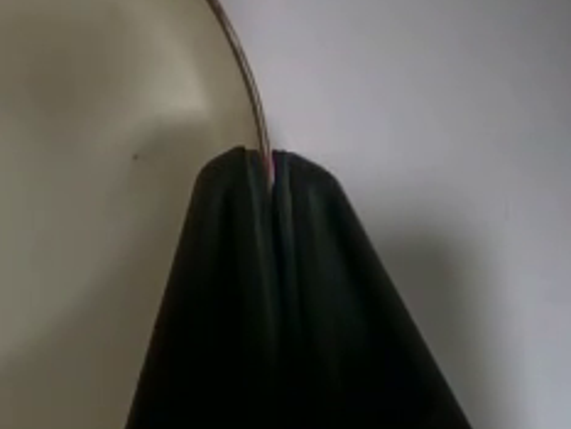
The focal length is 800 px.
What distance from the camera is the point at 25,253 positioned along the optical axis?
0.509 ft

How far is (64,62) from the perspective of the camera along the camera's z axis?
15.7cm

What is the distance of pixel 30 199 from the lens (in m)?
0.156

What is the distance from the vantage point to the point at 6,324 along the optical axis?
0.153m

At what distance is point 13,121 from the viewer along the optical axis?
15.7cm

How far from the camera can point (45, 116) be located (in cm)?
15.7

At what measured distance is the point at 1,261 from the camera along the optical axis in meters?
0.155
